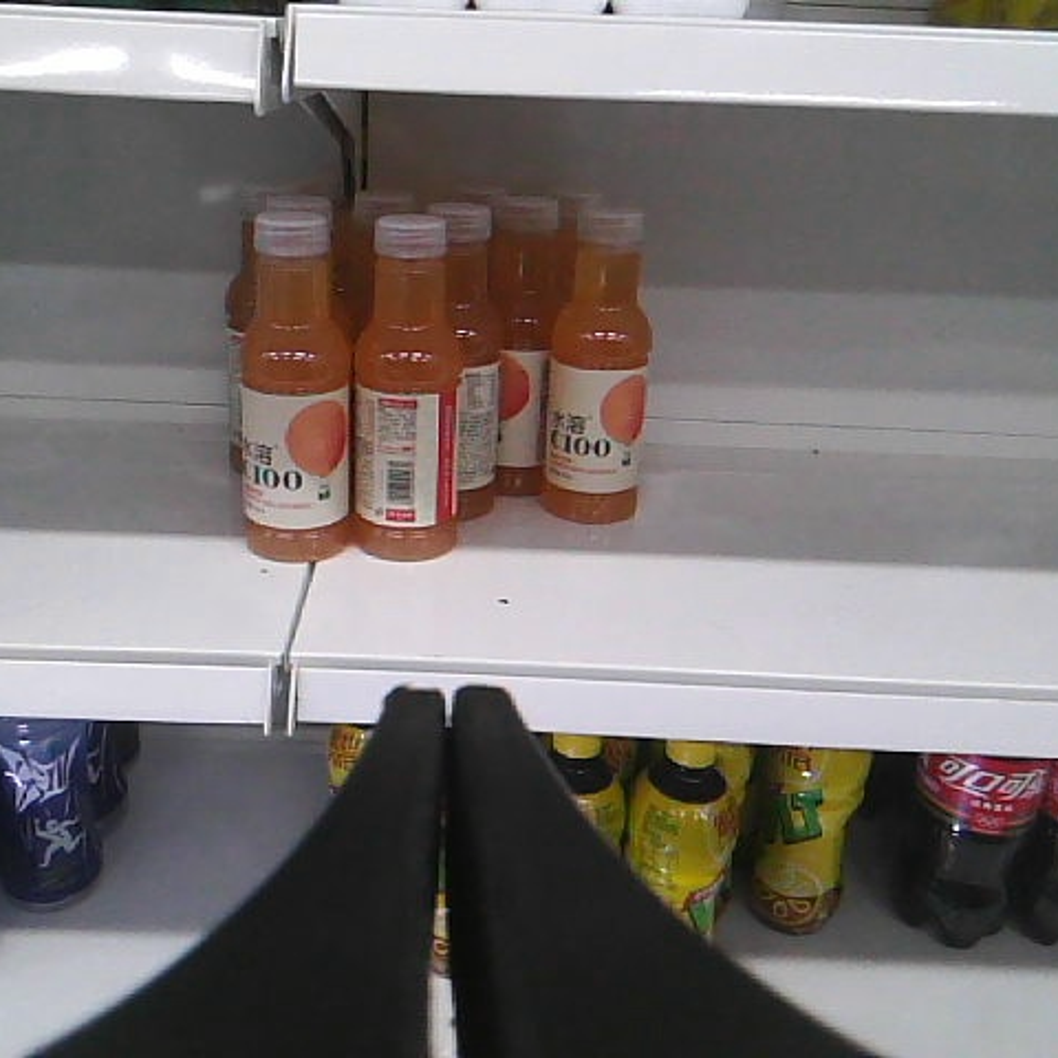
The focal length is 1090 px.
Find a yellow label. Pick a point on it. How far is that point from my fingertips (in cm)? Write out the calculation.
Where the fingertips would meet: pixel (448, 766), depth ≈ 12.0 cm
Yellow label: pixel (679, 843), depth ≈ 66.4 cm
Forward = object depth - fingertip depth = 66.4 - 12.0 = 54.4 cm
Right of the fingertips ≈ 14.1 cm
Down from the fingertips ≈ 18.1 cm
Distance = √(forward² + right² + down²) = √(54.4² + 14.1² + 18.1²) = 59.0 cm
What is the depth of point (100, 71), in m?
0.434
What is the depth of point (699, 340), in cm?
83.4
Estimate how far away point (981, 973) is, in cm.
76.0
